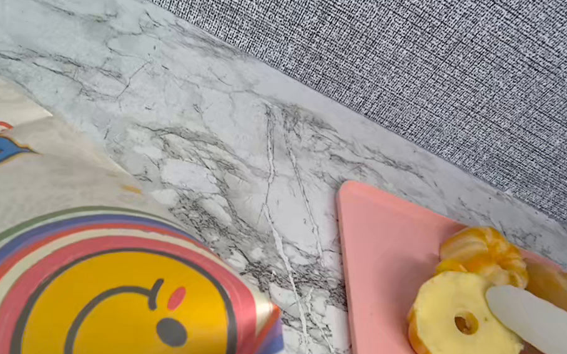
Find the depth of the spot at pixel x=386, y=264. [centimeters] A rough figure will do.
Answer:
About 47 cm.
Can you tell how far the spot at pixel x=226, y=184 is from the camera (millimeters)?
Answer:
About 422 mm.
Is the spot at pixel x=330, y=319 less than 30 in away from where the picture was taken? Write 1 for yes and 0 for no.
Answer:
1
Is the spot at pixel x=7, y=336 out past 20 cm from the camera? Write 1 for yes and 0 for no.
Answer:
0
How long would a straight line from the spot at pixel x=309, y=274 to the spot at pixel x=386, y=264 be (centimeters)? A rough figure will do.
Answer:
About 10 cm.
